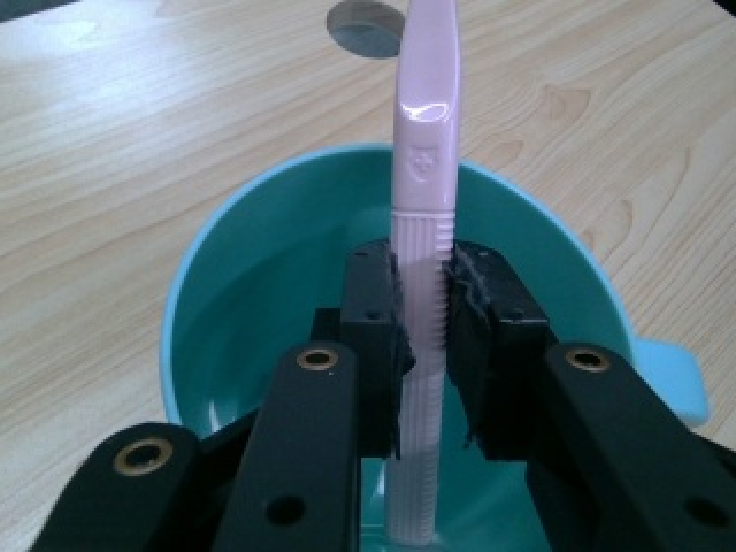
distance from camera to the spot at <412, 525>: 0.111 m
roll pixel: roll not found
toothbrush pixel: <424, 231>
